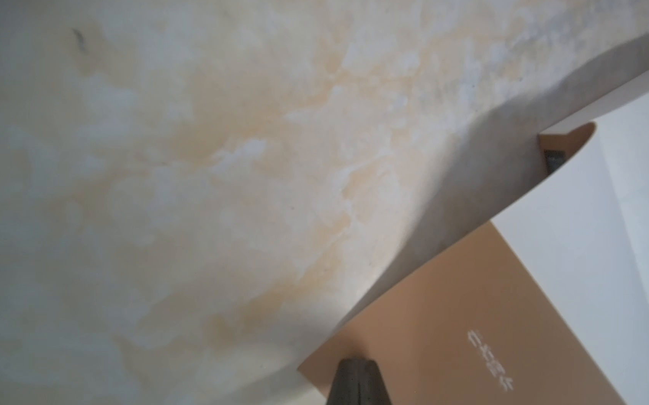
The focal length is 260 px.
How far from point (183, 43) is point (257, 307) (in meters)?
0.072

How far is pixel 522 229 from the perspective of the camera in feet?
0.244

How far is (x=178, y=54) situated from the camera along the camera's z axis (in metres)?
0.069

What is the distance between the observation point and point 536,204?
2.92 inches

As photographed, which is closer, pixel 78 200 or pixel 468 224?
pixel 78 200

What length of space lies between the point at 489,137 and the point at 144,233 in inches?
4.44

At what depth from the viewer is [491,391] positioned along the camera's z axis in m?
0.079

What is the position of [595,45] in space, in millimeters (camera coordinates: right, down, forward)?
(100, -54, 88)

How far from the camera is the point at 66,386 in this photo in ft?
0.257

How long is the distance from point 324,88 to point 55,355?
0.339 ft

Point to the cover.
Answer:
[450, 315]

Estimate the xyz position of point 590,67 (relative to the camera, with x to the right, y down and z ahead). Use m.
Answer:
(0.099, -0.047, 0.090)

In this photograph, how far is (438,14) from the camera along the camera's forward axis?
0.254 ft

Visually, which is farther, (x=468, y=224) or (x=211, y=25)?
(x=468, y=224)

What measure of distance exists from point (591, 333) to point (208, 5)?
150mm

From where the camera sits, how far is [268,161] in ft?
0.252

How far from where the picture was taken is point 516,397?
0.077 m
